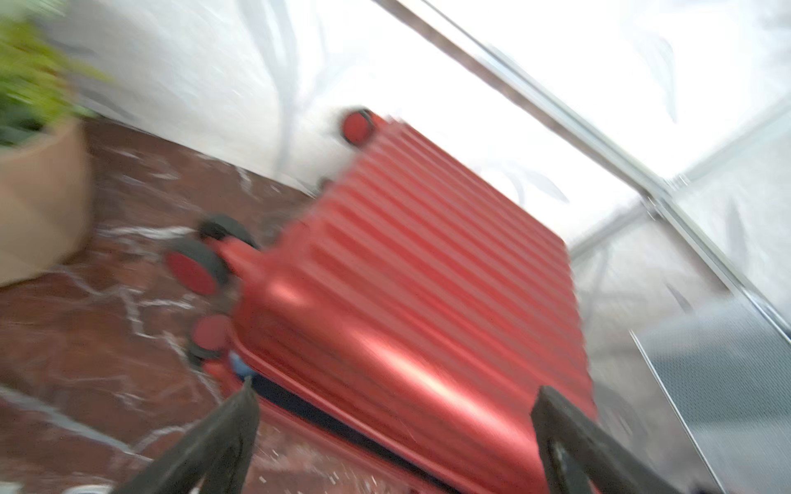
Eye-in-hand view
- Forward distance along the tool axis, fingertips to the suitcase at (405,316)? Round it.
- 13 centimeters
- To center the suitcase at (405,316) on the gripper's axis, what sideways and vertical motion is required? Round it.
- 1 centimeter to the right / 7 centimeters down
